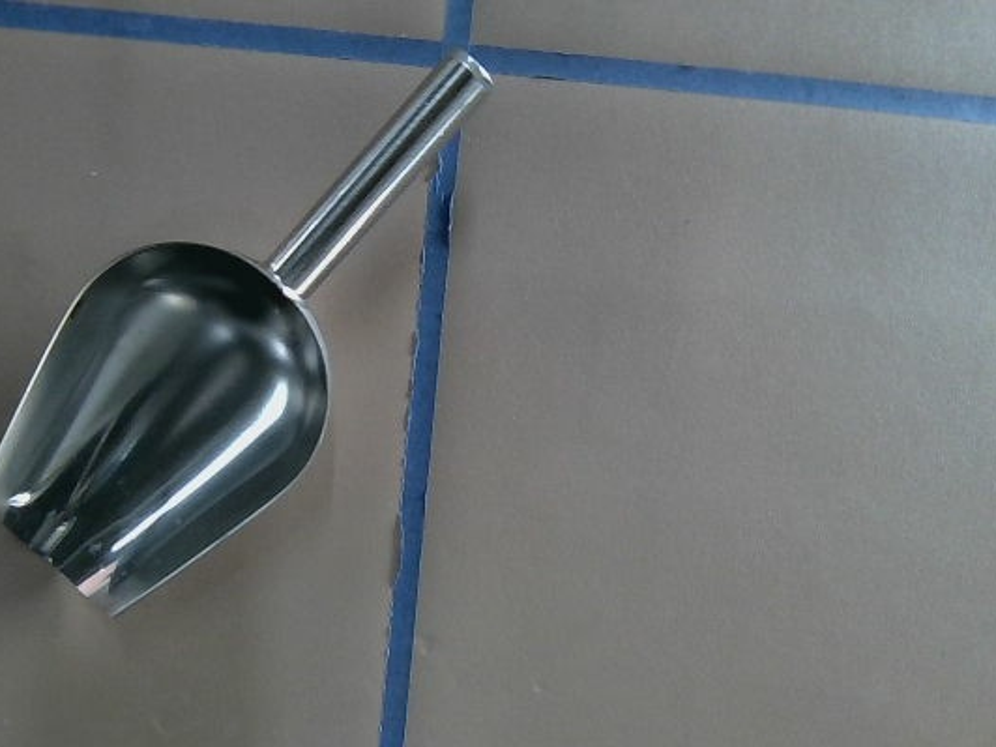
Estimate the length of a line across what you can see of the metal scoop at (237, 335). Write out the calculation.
Physical span ~ 23.3 cm
Opposite edges: (28, 545), (491, 82)
Apparent span = sqrt((491 - 28)**2 + (545 - 82)**2) = 655 px
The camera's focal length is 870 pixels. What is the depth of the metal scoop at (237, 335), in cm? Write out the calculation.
Distance = focal length * physical span / apparent span = 870 * 23.3 / 655 = 30.9 cm
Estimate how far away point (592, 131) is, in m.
0.331
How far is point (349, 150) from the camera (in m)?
0.331
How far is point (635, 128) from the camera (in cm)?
33.2
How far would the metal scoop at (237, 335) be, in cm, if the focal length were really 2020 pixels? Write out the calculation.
Distance = focal length * physical span / apparent span = 2020 * 23.3 / 655 = 71.9 cm
